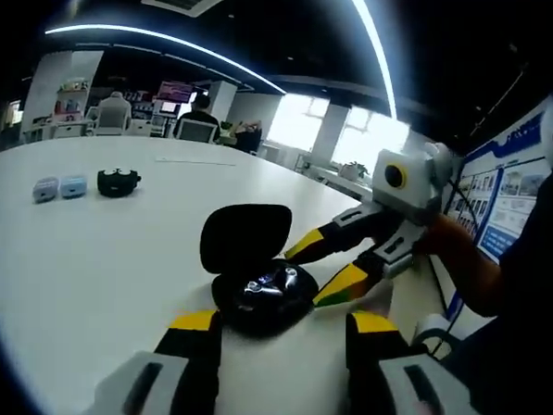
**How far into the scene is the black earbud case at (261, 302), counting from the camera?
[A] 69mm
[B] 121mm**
B

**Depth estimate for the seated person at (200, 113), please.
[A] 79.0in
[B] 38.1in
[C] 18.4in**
A

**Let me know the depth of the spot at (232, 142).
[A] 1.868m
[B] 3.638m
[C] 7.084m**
B

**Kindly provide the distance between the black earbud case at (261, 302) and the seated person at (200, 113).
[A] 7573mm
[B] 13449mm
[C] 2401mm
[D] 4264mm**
C

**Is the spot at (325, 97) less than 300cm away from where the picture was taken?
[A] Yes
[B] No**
B

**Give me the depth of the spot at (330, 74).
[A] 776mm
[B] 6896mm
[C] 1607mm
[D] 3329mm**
D

